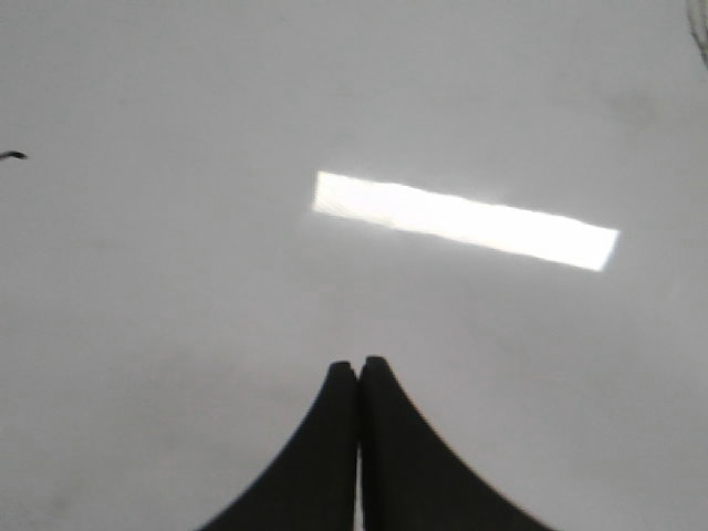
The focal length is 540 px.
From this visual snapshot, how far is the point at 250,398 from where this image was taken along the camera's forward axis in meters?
0.218

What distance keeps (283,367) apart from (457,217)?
0.103 m

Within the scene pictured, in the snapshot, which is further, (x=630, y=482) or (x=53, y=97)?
(x=53, y=97)

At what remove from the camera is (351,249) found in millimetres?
242

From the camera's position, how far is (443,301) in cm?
23.4

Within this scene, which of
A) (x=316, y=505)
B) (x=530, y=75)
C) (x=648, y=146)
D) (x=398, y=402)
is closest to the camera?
(x=316, y=505)

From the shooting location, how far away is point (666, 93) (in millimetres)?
275

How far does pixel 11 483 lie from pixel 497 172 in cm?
24.1

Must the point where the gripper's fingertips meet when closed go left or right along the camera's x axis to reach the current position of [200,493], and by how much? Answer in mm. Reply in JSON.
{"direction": "left", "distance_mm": 60}

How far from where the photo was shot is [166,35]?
0.963 feet

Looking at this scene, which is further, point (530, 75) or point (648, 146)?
point (530, 75)

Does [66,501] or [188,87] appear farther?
[188,87]

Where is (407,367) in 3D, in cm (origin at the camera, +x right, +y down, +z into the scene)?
(2.0, 4.7, 22.3)

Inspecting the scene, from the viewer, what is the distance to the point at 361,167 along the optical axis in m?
0.258

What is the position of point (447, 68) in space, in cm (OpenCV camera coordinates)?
(4.7, -9.8, 28.7)

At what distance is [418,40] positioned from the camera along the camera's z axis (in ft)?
0.965

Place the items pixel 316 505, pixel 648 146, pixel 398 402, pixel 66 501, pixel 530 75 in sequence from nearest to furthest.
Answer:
1. pixel 316 505
2. pixel 398 402
3. pixel 66 501
4. pixel 648 146
5. pixel 530 75

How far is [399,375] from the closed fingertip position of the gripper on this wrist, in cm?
10.8

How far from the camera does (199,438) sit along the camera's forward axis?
21.3 centimetres

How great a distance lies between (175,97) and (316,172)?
3.35 inches

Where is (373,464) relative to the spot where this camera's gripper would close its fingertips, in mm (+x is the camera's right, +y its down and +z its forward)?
(2, 0, -36)

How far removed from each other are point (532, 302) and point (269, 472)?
182 millimetres

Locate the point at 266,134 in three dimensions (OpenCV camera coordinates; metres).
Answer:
(-0.045, -0.059, 0.266)

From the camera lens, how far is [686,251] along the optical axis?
24.0 centimetres

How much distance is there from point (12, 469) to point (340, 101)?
213mm

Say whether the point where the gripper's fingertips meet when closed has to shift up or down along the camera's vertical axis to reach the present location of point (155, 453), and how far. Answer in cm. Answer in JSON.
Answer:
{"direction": "down", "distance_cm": 4.5}

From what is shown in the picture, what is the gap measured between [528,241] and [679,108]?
0.108m
